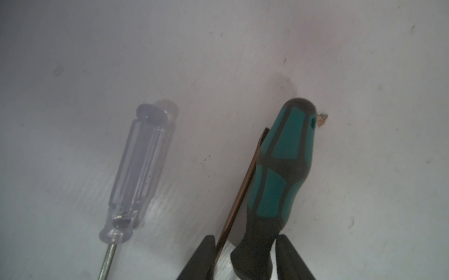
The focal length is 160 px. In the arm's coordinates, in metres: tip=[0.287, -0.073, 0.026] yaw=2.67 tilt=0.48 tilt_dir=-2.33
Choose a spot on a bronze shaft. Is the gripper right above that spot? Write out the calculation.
Bronze shaft: pixel (243, 184)
Spot straight below the gripper: (232, 226)
Gap right in the picture ≈ 0.007 m
Gap up in the picture ≈ 0.026 m
Picture right, in the arm's axes = (cos(yaw), sin(yaw)) = (cos(2.67), sin(2.67)) = (-0.891, 0.454)
Picture up, in the arm's axes = (-sin(yaw), cos(yaw)) = (-0.454, -0.891)
Move = gap right × picture right + gap up × picture up = 0.007 × (-0.891, 0.454) + 0.026 × (-0.454, -0.891) = (-0.018, -0.020) m
Goal = tip + move = (0.287, -0.073) + (-0.018, -0.020) = (0.269, -0.093) m
Distance to move = √((-0.018)² + (-0.020)²) = 0.027 m
Lined up (within 0.02 m)? 0.027 ≥ 0.02, so no
